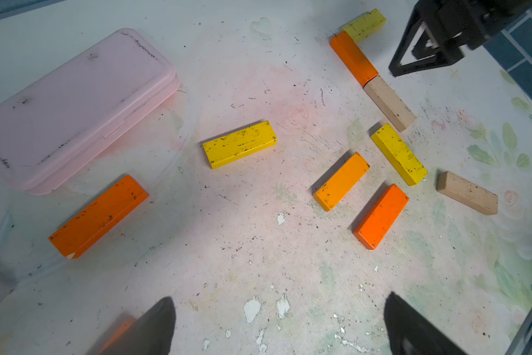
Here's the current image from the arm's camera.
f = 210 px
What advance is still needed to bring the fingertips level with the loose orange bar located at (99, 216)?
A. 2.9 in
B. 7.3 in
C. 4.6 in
C
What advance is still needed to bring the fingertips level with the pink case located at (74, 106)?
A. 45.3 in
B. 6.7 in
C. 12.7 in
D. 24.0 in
B
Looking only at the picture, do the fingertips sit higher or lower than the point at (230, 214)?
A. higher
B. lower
B
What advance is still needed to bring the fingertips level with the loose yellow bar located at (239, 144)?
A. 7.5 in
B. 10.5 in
A
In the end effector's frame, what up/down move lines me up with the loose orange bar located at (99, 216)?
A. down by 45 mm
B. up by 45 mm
A
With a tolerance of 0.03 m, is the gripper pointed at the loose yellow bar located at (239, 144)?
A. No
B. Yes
A
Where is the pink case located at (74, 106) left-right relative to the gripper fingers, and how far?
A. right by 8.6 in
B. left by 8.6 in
B
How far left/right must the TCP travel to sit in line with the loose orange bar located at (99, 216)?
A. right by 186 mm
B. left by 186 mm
B
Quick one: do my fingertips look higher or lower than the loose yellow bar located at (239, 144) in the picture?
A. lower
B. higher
A
